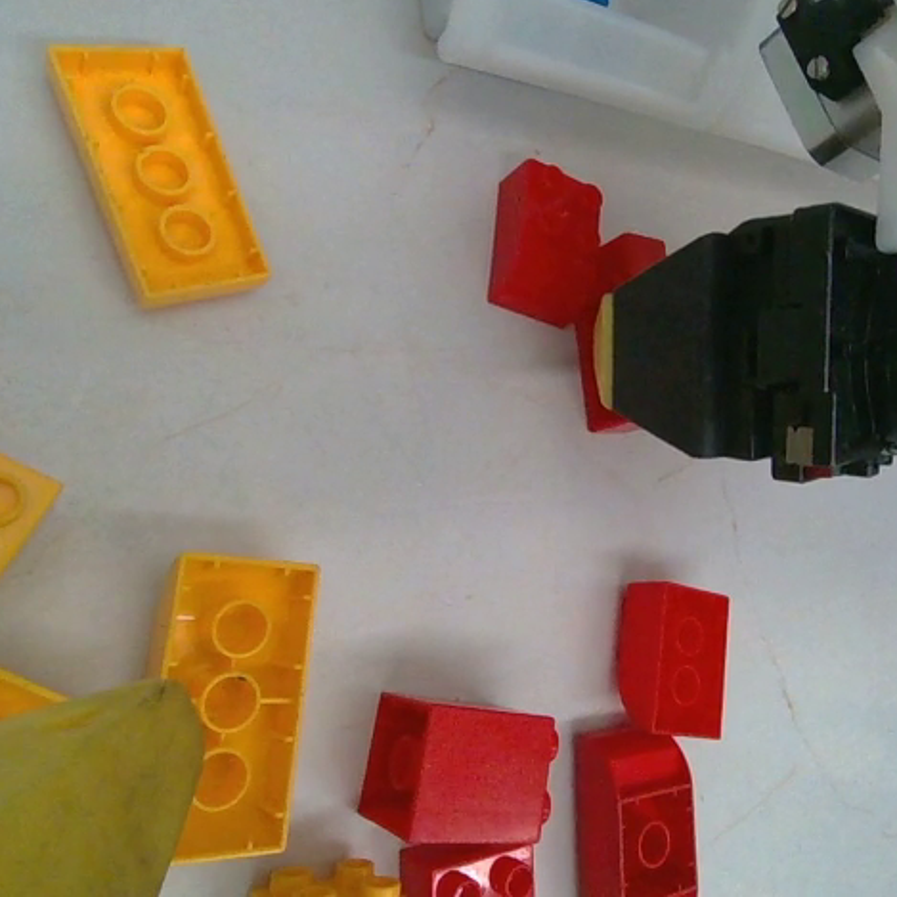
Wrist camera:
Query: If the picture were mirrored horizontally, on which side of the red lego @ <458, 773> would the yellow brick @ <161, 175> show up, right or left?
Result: Right
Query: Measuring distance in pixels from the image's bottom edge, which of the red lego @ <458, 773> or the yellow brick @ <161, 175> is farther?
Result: The yellow brick
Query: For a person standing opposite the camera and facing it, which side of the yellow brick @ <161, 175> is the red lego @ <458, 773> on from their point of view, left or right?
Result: Left
